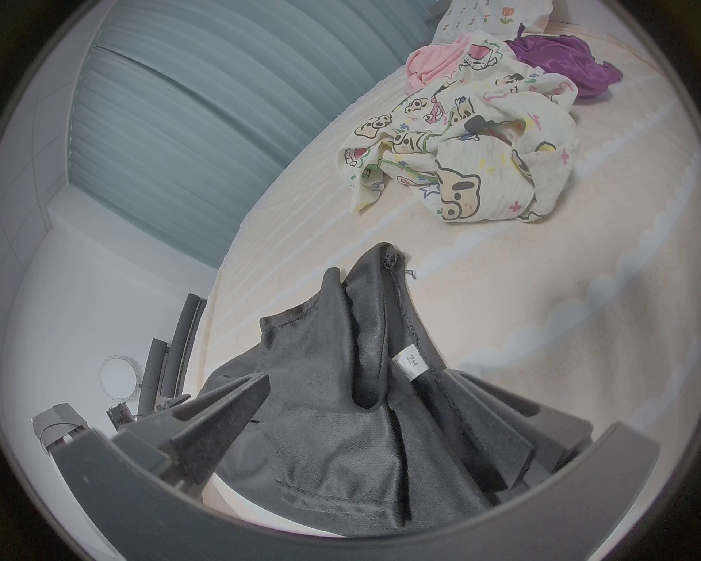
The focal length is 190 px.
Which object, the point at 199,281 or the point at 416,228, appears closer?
the point at 416,228

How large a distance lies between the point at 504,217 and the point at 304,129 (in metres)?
1.484

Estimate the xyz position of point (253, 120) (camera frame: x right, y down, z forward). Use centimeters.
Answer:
(-67.5, -112.0, 98.7)

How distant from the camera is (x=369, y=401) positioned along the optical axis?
111mm

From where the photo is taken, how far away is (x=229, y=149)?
1122mm

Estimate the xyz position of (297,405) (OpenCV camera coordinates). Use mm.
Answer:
(-50, 118, 157)

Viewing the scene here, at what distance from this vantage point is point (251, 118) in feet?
3.201

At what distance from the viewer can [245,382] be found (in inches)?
2.96

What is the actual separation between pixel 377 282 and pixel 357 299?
26mm

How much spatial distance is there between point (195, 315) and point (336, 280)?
240.7cm

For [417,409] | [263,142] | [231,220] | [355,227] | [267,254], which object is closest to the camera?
[417,409]

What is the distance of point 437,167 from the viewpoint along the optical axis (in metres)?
0.112

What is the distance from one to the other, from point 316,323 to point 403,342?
97 millimetres

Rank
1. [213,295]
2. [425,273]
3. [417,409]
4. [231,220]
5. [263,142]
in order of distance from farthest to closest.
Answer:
[231,220], [263,142], [213,295], [425,273], [417,409]

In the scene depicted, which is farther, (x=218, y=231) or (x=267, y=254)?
(x=218, y=231)

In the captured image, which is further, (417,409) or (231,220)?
(231,220)

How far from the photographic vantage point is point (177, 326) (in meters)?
1.594

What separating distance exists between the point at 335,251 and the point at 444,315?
15.5 cm

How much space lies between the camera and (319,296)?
0.205m

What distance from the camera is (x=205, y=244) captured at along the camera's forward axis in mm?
1842

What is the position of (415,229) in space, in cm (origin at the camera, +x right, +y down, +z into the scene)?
(5.9, -4.6, 16.3)

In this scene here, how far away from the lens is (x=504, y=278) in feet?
0.325

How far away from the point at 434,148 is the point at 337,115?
1.352m
